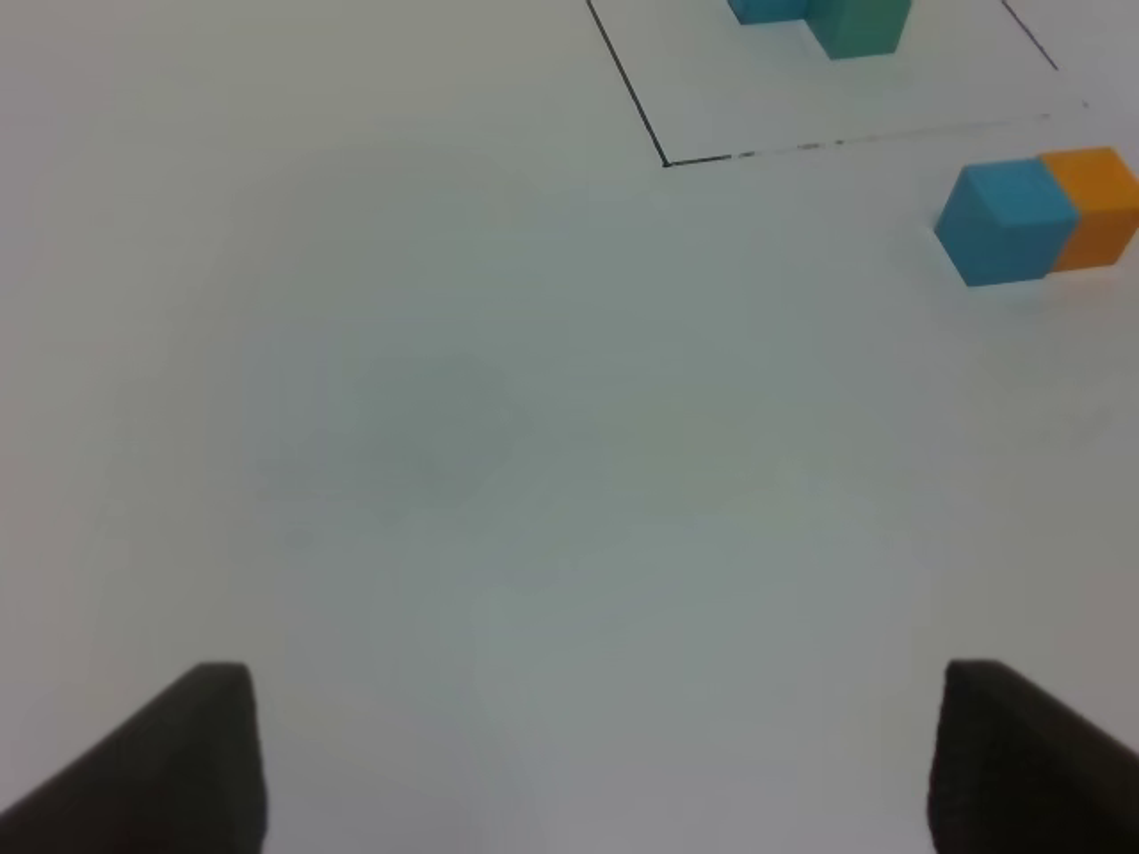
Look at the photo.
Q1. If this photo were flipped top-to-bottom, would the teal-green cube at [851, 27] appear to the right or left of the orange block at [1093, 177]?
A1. Left.

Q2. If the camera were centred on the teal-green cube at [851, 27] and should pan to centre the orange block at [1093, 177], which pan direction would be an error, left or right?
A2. Left.

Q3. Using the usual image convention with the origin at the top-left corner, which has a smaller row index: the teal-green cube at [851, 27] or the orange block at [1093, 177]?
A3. The teal-green cube.

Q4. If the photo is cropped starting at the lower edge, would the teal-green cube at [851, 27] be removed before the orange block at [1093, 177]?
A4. No.

